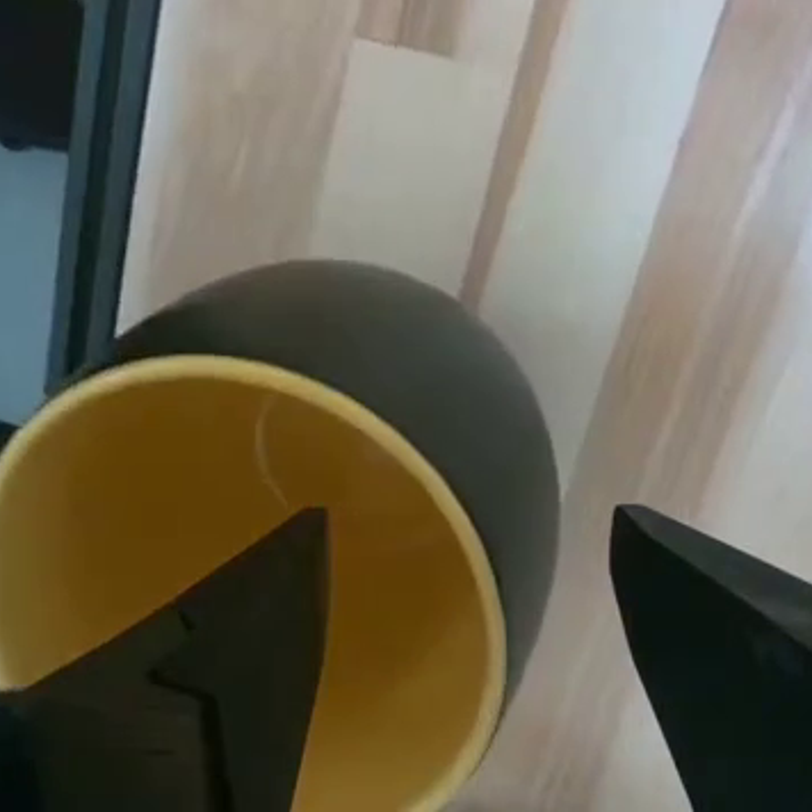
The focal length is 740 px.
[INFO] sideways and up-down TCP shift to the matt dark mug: left: 2.2 cm, then up: 2.3 cm
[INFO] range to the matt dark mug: 9.9 cm
